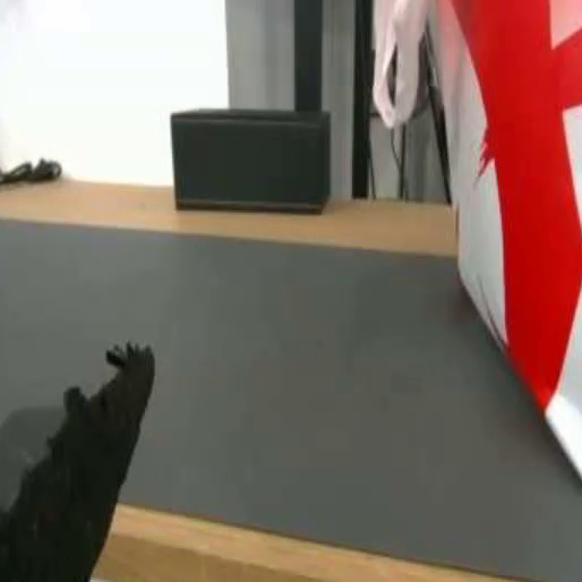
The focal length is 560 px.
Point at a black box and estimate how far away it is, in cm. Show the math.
Location: (239, 159)
Opposite edges: (173, 161), (328, 161)
Span in pixels = 328 - 173 = 155 px
Actual span ≈ 20.5 cm
Distance = focal length × actual span / span in pixels = 560 × 20.5 / 155 = 74.1 cm
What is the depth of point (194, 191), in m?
0.740
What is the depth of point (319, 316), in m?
0.444
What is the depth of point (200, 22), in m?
0.831
